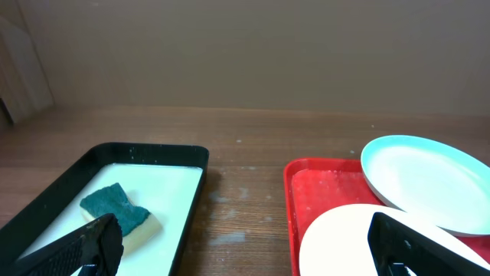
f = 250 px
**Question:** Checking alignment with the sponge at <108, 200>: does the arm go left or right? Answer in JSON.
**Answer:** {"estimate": "left"}

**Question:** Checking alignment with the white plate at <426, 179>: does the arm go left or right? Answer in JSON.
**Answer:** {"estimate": "right"}

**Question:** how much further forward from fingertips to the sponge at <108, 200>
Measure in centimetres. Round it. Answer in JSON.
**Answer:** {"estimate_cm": 16}

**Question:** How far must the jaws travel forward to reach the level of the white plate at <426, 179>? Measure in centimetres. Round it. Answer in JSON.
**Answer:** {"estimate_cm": 24}

